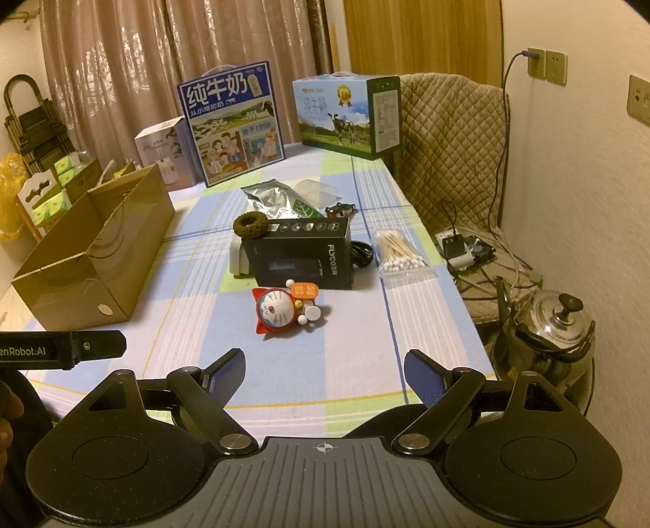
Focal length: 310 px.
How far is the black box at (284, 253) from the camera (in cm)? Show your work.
Real size ≈ 12.9 cm
Opposite edges: (246, 253), (351, 253)
Size in the image = 351 - 246 = 105 px
Distance = focal length * real size / size in the image = 310 * 12.9 / 105 = 38.1 cm
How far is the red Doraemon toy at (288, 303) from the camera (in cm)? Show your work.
Real size ≈ 6.7 cm
Opposite edges: (256, 312), (315, 297)
Size in the image = sqrt((315 - 256)^2 + (312 - 297)^2) = 61 px
Distance = focal length * real size / size in the image = 310 * 6.7 / 61 = 34.0 cm
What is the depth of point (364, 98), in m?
0.59
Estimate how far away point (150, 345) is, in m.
0.35
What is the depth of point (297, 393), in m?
0.28
